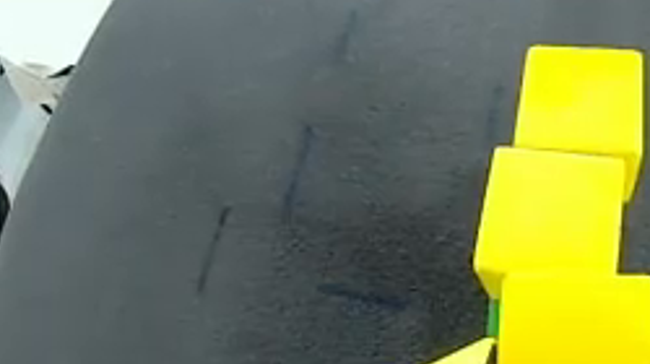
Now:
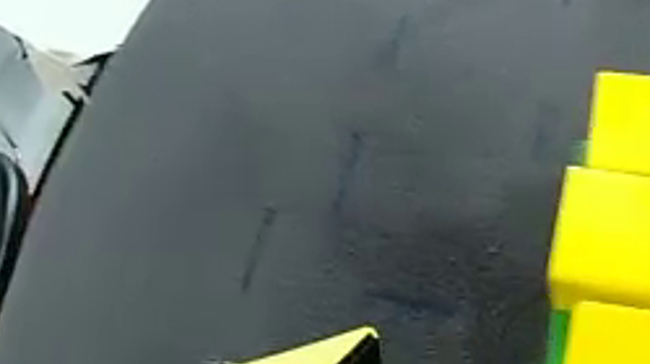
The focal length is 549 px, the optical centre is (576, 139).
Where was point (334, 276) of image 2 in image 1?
[287, 273]
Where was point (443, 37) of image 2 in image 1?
[392, 25]
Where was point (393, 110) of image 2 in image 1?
[343, 102]
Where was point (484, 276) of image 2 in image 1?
[435, 267]
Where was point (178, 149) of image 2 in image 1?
[137, 153]
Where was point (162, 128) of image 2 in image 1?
[122, 133]
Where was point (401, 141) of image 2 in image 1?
[351, 133]
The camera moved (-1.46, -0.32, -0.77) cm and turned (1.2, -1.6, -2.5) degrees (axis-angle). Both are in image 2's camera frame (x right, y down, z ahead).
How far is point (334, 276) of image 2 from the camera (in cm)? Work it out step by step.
Same point in image 1: (287, 273)
Lens distortion: too large to triangulate
Depth by eye ~ 20.9 cm
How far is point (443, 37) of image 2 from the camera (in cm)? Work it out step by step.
Same point in image 1: (392, 25)
Lens distortion: too large to triangulate
Depth by eye ~ 27.6 cm
